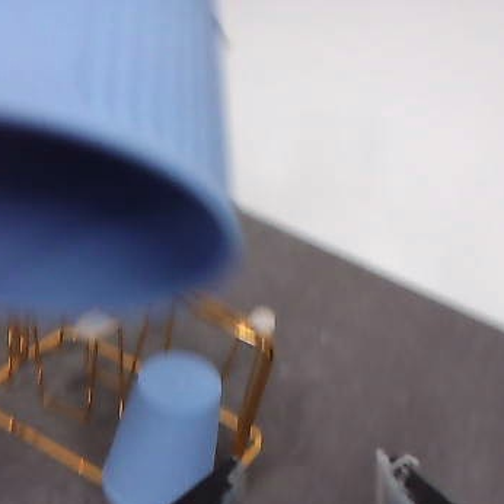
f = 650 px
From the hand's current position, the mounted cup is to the left.
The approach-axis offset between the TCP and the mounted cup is 26.6 cm.
